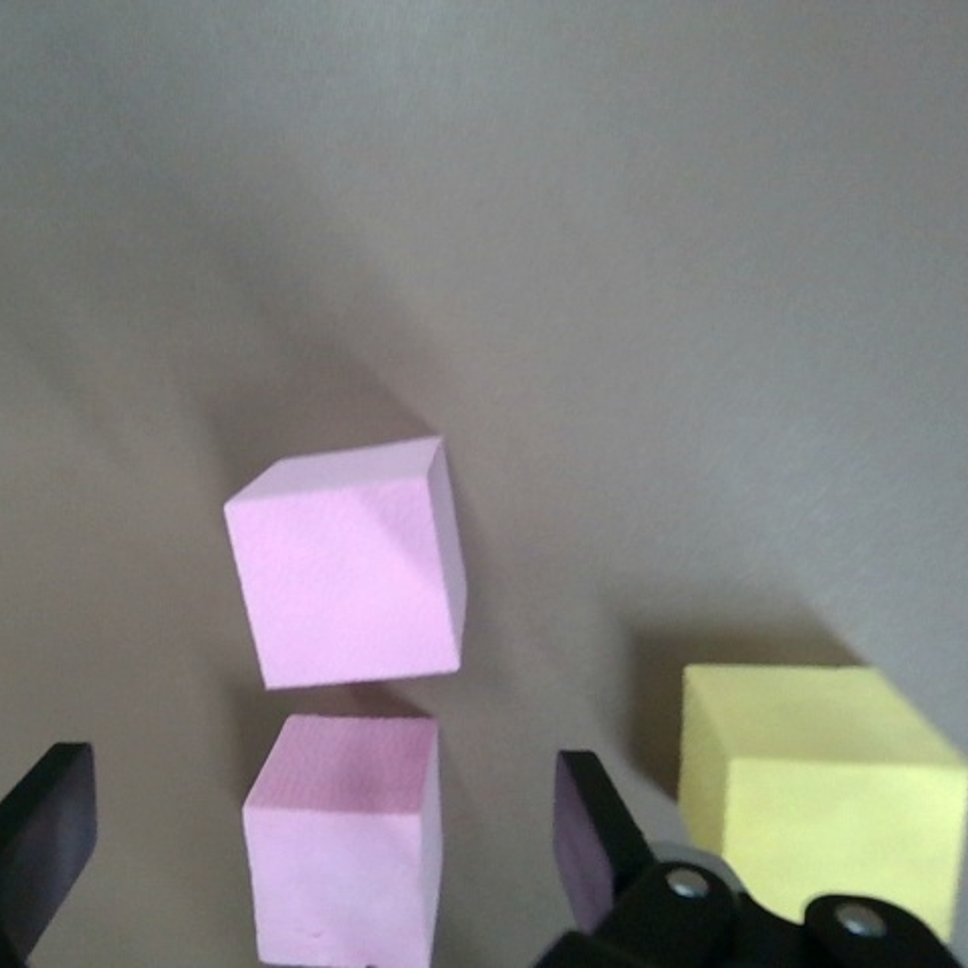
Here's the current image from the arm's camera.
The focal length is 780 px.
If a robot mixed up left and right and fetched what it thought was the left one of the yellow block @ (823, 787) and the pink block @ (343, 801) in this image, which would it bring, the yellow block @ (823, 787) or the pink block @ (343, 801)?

The yellow block.

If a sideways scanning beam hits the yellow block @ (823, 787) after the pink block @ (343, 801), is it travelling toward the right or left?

Right.

